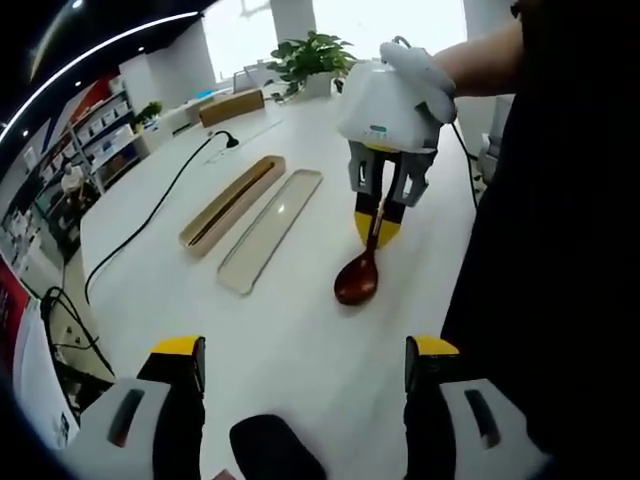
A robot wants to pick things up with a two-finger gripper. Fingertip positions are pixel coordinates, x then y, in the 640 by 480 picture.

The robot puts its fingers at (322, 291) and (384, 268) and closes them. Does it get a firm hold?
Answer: Yes

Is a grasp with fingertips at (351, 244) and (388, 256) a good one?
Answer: Yes

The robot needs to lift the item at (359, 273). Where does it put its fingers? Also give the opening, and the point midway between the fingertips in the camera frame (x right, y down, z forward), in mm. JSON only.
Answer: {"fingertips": [[334, 266], [388, 286]], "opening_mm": 64, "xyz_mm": [53, 38, 222]}

